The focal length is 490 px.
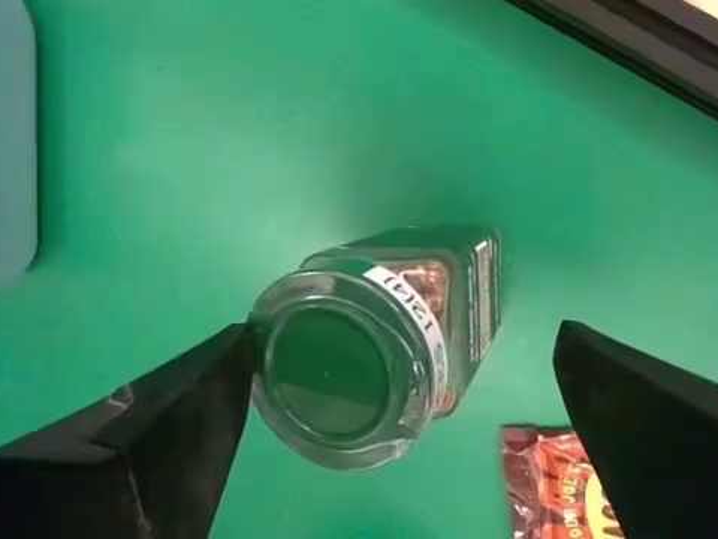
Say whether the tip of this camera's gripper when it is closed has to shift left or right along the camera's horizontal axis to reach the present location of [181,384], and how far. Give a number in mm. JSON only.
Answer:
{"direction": "left", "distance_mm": 40}

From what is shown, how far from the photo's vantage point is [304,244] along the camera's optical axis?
20.5 cm

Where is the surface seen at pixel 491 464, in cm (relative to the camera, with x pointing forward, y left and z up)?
(20.8, -5.7, -8.4)

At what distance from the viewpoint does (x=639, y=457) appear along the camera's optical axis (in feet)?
0.260

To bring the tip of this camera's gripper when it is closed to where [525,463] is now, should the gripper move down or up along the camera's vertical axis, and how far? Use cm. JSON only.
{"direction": "down", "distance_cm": 6.2}

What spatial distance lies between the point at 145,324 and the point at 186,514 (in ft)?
0.564

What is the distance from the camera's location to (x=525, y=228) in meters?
0.185

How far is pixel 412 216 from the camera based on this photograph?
193mm

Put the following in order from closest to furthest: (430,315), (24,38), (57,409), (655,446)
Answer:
(655,446), (430,315), (24,38), (57,409)

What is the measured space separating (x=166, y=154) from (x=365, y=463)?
0.539ft

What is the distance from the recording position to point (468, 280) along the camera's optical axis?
5.40 inches

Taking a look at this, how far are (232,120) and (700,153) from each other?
0.176m

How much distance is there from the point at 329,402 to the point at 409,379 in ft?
0.057

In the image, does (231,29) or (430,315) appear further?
(231,29)

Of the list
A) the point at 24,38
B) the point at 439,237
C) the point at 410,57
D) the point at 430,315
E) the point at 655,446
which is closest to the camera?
the point at 655,446

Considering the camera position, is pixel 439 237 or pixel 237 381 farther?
pixel 439 237

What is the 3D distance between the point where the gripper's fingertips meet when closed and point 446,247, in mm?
37

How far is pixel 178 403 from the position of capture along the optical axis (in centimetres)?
7.0

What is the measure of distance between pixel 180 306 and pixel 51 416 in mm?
101

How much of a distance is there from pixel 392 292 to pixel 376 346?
11mm

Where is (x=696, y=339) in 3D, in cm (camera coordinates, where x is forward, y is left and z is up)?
(18.0, -12.8, -2.6)

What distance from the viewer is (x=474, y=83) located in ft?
0.584

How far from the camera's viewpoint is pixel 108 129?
21.3cm

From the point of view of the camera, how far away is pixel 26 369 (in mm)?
249

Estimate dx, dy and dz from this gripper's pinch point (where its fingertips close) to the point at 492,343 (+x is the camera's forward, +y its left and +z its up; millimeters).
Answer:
(88, -41, -12)

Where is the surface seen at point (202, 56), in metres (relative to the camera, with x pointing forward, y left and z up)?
(0.197, 0.063, 0.086)

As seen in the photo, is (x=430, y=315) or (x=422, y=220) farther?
(x=422, y=220)
